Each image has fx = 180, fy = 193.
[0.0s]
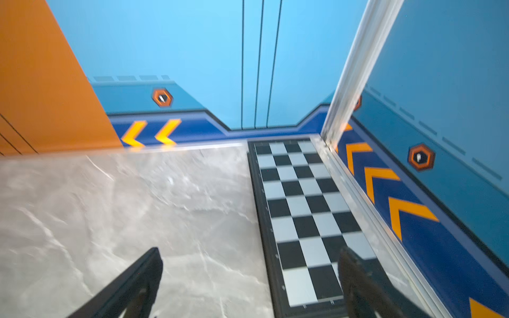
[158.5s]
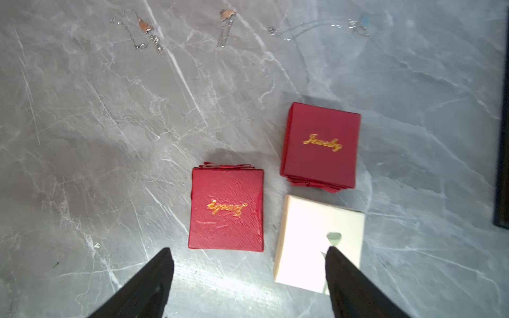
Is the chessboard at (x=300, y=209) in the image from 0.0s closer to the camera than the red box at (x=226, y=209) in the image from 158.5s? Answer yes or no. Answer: no
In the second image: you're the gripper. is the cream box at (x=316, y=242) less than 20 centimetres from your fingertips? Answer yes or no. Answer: yes
